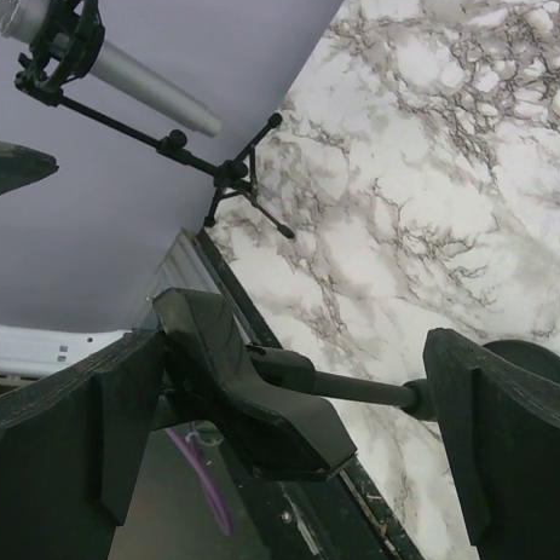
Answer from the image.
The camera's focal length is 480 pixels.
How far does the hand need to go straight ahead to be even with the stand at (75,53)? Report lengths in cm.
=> Approximately 31.1 cm.
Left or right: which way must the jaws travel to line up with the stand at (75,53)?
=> Left.
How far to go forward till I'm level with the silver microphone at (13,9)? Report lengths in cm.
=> Approximately 31.1 cm.
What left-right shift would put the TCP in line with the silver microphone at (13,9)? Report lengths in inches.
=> 8.8 in to the left.
